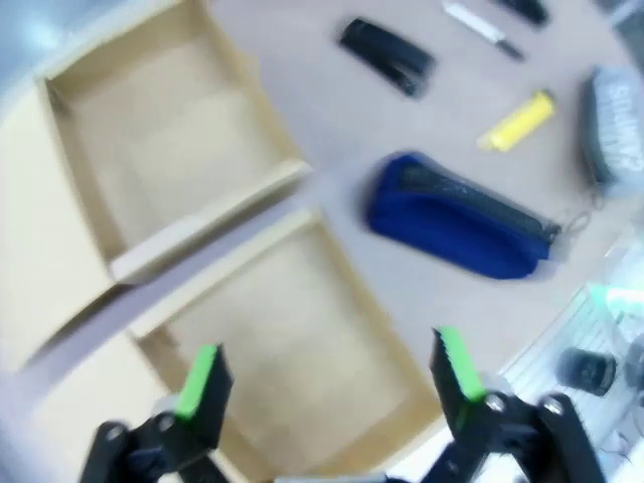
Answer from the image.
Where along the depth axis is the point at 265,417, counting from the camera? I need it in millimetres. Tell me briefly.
Roughly 353 mm from the viewpoint.
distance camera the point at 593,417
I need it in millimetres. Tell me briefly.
431 mm from the camera.
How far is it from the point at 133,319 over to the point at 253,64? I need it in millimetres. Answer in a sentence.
It's about 315 mm.
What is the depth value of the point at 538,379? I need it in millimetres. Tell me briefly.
Somewhere near 414 mm.
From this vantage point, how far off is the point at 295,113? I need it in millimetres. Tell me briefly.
About 389 mm from the camera.
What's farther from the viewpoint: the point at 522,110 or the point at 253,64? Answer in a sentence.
The point at 522,110 is farther.
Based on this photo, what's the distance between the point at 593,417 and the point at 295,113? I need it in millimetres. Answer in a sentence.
My estimate is 640 mm.
